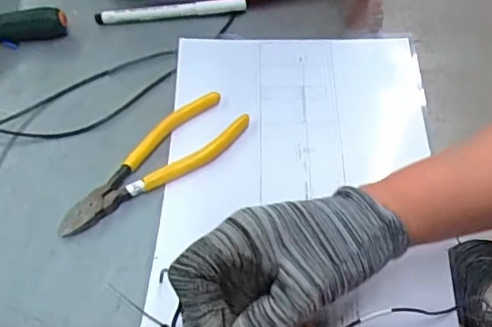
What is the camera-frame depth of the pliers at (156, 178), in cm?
39.7
